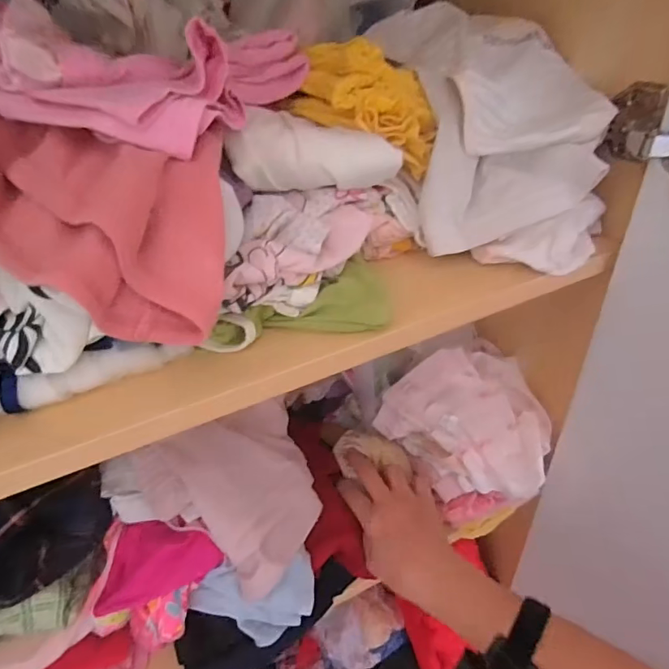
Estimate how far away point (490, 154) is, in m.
0.300
